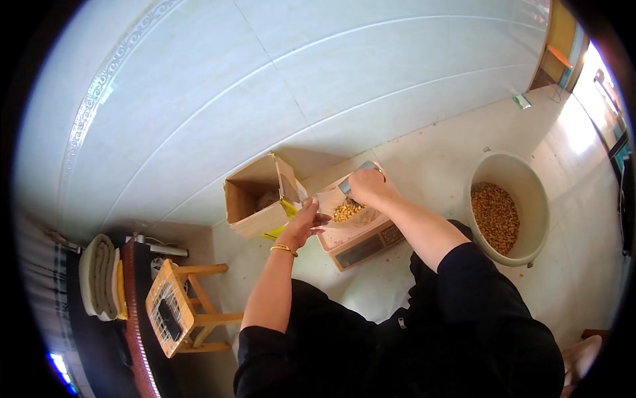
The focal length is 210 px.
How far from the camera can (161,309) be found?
1.773 feet

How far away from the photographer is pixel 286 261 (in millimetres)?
391

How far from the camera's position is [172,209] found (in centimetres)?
86.6

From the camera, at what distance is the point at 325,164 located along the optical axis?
3.161 ft

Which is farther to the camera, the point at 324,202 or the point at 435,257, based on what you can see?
the point at 324,202

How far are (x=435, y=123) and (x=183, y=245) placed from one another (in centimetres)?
164.5

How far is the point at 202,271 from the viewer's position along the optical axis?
794 mm

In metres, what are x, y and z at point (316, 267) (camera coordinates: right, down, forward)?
(-0.035, 0.264, 0.839)

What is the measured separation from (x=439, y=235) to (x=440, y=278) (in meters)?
0.07

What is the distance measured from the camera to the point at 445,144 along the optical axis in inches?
32.14

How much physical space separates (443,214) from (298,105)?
670 millimetres

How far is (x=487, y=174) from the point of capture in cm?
47.6

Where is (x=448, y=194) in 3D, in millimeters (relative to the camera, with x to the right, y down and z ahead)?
(517, -43, 744)

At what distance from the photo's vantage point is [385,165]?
891 mm

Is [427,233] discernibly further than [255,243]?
No

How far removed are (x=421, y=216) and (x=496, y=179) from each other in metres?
0.45

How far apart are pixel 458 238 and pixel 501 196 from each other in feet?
1.78

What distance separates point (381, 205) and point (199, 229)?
1.12 m

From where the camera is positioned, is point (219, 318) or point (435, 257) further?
point (219, 318)

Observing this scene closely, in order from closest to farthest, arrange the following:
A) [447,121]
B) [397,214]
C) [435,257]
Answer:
[435,257], [397,214], [447,121]

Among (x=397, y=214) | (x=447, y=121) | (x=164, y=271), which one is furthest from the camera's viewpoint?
(x=447, y=121)

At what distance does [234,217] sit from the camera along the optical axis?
71.6 centimetres

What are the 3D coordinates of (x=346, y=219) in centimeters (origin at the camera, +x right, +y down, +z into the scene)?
(7.3, 4.9, 67.9)
